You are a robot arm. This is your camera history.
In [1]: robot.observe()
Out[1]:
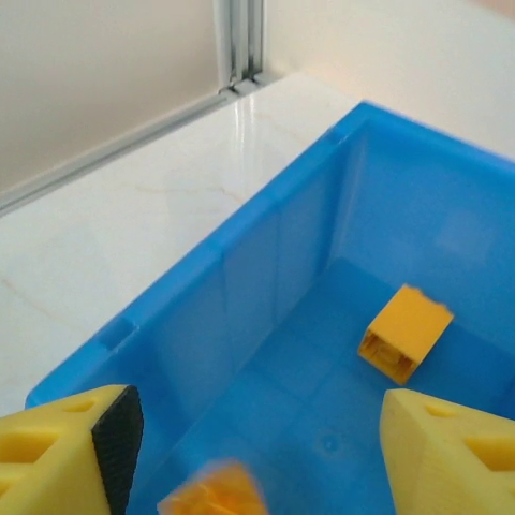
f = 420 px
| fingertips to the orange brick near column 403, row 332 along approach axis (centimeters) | 11 |
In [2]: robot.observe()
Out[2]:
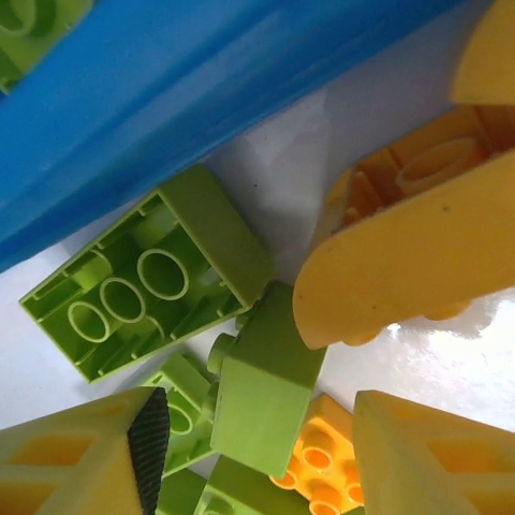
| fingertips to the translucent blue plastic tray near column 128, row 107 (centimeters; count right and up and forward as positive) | -1, 7, -2 |
